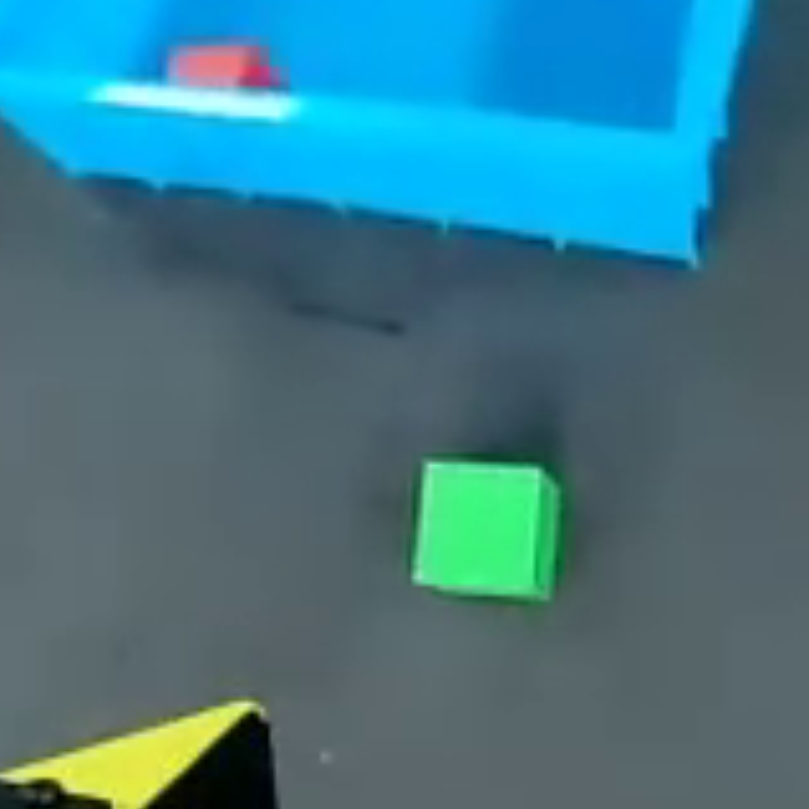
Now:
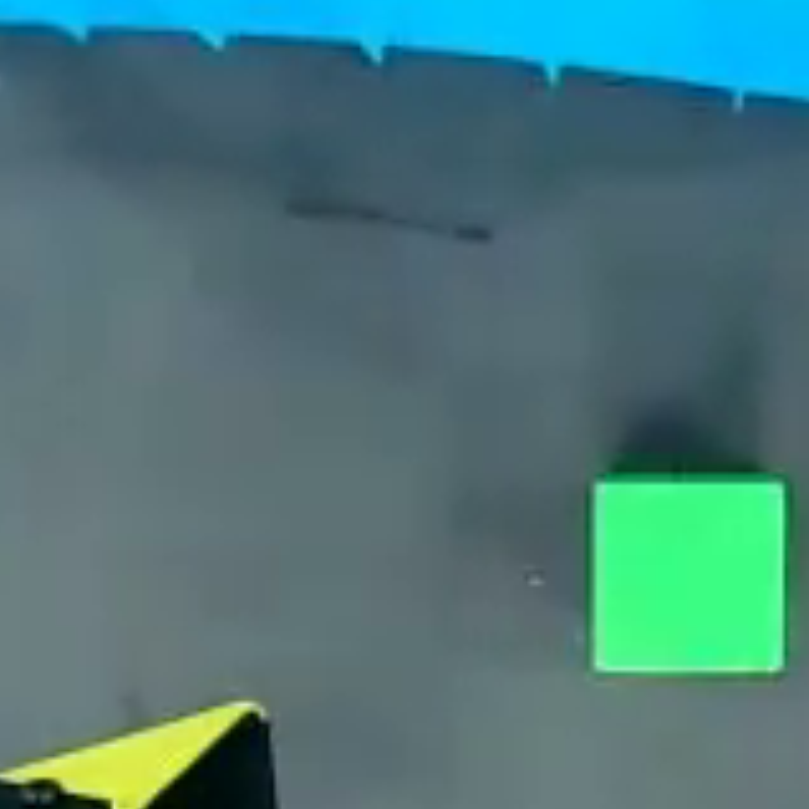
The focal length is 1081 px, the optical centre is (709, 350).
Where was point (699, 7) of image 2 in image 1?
[504, 175]
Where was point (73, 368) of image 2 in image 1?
[130, 399]
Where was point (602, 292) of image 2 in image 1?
[466, 367]
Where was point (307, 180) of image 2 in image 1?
[292, 290]
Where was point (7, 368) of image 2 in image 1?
[86, 396]
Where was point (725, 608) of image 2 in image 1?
[497, 546]
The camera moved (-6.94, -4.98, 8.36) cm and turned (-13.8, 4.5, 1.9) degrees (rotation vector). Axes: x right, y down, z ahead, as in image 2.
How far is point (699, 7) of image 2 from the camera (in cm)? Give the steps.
Match in image 1: (504, 175)
Lens distortion: too large to triangulate
Depth by eye ≈ 14.9 cm
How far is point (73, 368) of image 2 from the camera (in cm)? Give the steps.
Match in image 1: (130, 399)
Lens distortion: too large to triangulate
Depth by eye ≈ 18.4 cm
